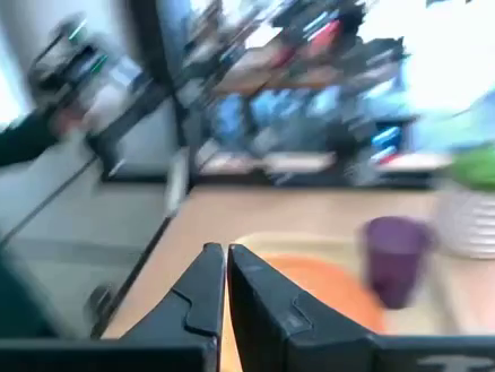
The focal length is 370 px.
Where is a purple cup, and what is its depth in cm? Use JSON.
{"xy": [396, 235], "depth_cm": 54.1}
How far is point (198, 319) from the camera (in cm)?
6.4
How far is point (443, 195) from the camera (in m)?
0.643
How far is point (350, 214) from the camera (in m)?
0.792
